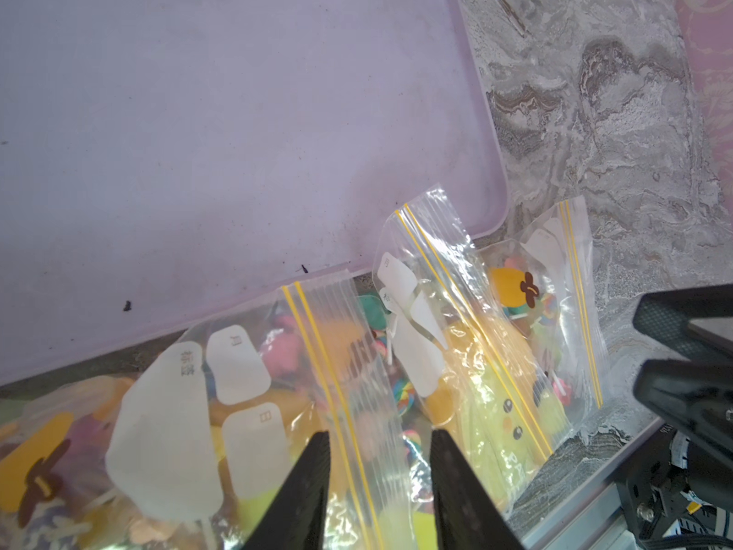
Operator: Tell me the distance from the viewpoint to the spot at pixel (642,441). In millimeters, please.
Robot: That's 293 mm.
Operator: the depth at the spot at pixel (219,134) (millimeters)?
Robot: Roughly 181 mm.
Operator: distance from camera to the spot at pixel (434,51) (millimeters)?
Robot: That's 239 mm.
Operator: Compare the depth of the spot at pixel (15,125) and the spot at pixel (514,140); which is closer to the camera?
Robot: The spot at pixel (15,125).
Operator: What's the z-distance of the spot at pixel (112,182) from the camera (millimeters)?
Robot: Looks like 162 mm.
Operator: Tell me how far it is between the spot at pixel (434,51) and the spot at pixel (514,140). In millimeters, please.
Robot: Just about 98 mm.
Operator: Work out how far the spot at pixel (337,240) is from the camera's viewpoint. In millimeters, please.
Robot: Around 200 mm.
